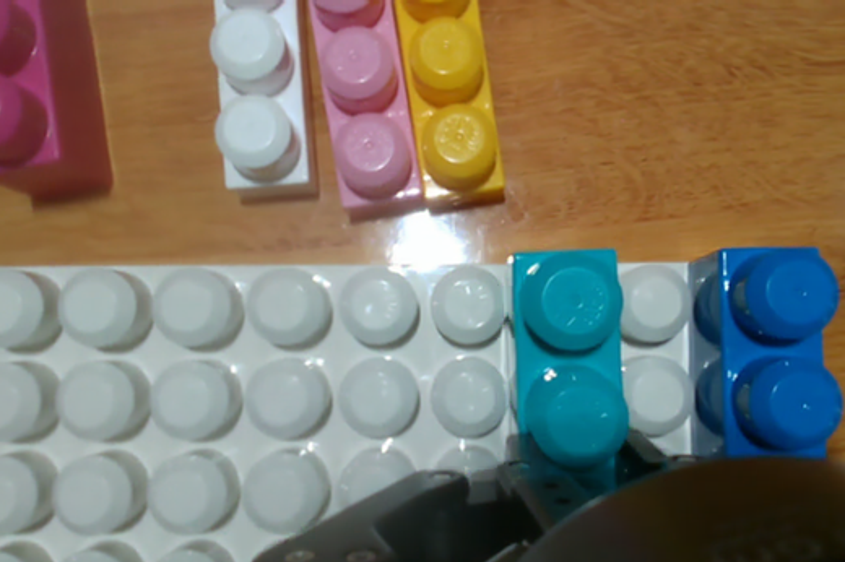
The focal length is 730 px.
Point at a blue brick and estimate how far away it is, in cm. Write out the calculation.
Pixel: (764, 286)
Endpoints: (691, 353), (821, 353)
Apparent span = 821 − 691 = 130 px
Actual span ≈ 3.6 cm
Depth = focal length × actual span ÷ apparent span = 730 × 3.6 ÷ 130 = 20.2 cm
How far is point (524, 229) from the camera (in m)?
0.293
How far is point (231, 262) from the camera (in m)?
0.293
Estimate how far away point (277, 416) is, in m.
0.230
